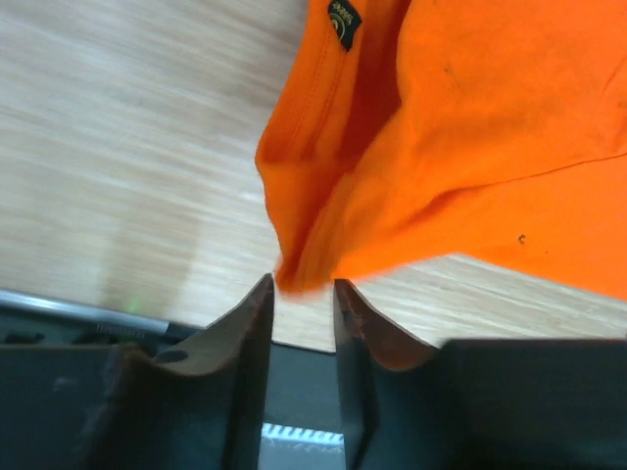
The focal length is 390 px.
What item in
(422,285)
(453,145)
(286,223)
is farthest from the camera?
(422,285)

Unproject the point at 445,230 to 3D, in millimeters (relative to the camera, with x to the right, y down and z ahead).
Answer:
(84, -4, 248)

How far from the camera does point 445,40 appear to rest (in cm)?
19.2

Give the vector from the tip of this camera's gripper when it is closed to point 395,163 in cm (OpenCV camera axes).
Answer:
(4.7, -5.8, 5.6)

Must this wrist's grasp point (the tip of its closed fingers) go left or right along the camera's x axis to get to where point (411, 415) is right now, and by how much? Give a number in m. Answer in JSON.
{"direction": "right", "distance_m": 0.016}

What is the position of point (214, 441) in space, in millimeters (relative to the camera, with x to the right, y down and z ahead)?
(-16, 32, 60)

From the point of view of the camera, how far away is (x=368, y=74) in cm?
19.3

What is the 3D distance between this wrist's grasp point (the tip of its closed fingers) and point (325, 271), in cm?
3.9

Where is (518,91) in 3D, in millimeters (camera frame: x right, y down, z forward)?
(113, -80, 210)

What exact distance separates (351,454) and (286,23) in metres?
0.184

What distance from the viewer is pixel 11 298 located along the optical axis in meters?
0.254

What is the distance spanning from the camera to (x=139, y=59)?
0.187m

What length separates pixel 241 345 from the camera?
0.081 m

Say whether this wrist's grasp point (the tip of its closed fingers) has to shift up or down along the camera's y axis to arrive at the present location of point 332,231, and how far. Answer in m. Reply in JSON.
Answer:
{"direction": "up", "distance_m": 0.021}

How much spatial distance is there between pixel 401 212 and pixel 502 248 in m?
0.097

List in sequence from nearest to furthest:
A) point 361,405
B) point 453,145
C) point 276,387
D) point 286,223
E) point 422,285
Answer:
point 361,405 < point 286,223 < point 453,145 < point 422,285 < point 276,387

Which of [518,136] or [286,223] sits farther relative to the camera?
[518,136]

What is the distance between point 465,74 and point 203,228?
0.176m

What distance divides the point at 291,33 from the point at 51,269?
20.9cm

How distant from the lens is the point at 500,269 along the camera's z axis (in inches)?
11.55

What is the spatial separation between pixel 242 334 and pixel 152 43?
162 millimetres

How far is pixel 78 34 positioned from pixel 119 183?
7.7 cm

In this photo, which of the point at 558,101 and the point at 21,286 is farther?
the point at 21,286

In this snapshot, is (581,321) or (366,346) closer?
(366,346)

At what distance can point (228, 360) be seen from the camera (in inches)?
2.69

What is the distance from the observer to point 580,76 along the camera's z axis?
21.1 centimetres

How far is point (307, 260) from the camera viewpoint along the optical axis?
18.4cm
